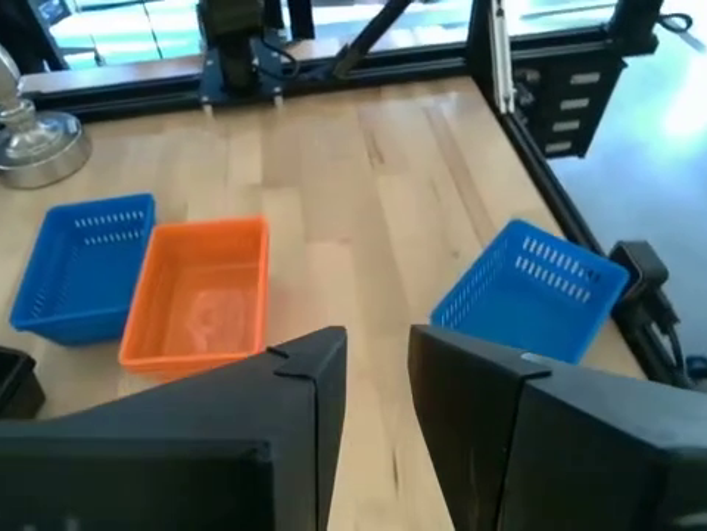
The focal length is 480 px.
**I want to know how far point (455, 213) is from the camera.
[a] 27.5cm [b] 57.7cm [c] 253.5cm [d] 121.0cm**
b

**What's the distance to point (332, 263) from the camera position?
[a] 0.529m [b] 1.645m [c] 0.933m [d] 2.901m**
a

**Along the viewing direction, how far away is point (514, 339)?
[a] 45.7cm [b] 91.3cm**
a

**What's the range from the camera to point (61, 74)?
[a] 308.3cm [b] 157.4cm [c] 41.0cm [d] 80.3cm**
d

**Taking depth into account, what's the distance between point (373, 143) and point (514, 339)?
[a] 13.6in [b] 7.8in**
a

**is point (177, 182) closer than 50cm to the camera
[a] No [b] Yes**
a

